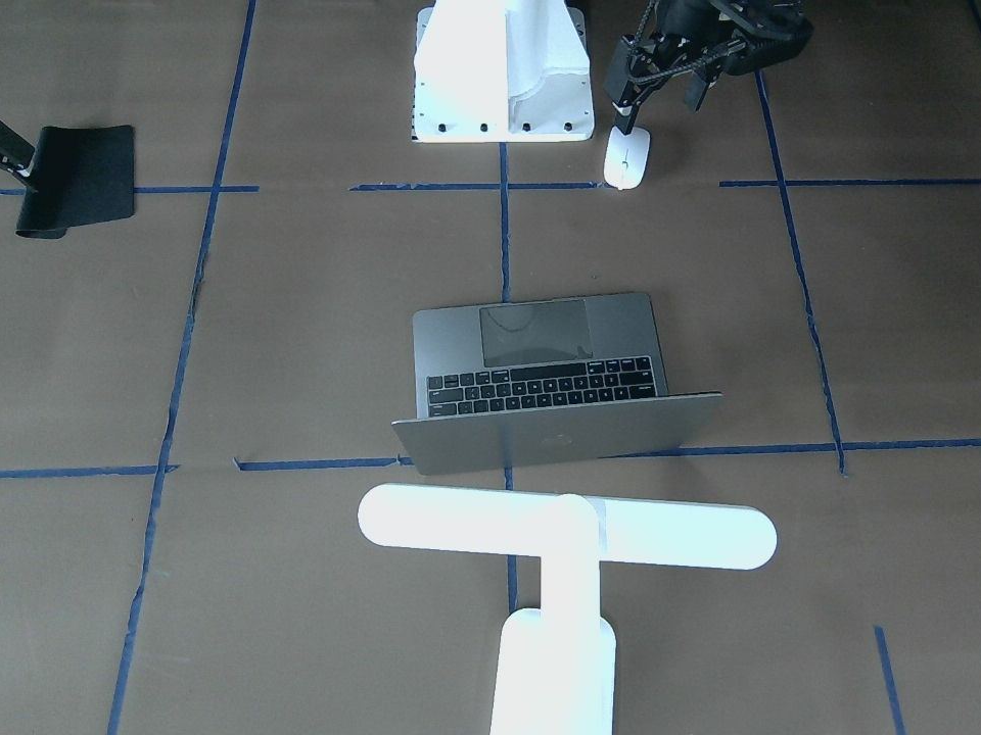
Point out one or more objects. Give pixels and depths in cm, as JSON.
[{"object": "black mouse pad", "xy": [79, 176], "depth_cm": 97.0}, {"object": "grey open laptop", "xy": [472, 398], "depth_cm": 85.2}, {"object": "white desk lamp", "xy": [555, 671], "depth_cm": 42.3}]
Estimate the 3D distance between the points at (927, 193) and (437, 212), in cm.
70.4
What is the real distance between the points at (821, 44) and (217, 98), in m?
0.942
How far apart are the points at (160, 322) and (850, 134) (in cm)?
100.4
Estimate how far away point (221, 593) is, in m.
0.758
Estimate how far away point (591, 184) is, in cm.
100.7
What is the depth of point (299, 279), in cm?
92.3
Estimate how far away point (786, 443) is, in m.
0.855
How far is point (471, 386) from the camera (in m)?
0.859
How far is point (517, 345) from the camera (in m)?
0.884
